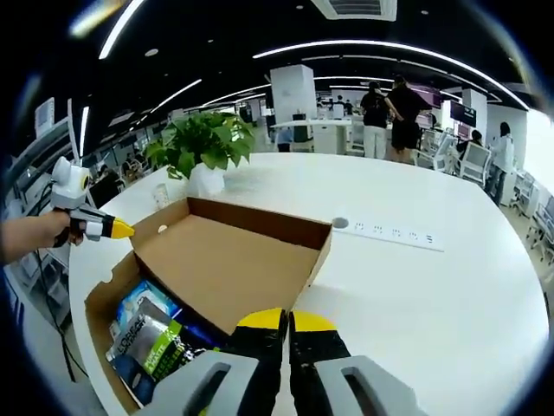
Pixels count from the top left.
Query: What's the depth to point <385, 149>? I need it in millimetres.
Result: Approximately 2244 mm
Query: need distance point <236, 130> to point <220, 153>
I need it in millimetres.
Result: Approximately 92 mm
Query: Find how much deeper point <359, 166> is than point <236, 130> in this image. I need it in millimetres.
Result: Approximately 195 mm
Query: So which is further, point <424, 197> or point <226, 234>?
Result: Point <424, 197>
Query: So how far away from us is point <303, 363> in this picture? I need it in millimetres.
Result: Approximately 56 mm
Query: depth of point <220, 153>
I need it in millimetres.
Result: Approximately 491 mm
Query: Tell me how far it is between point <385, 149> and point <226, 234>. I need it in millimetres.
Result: Approximately 2764 mm
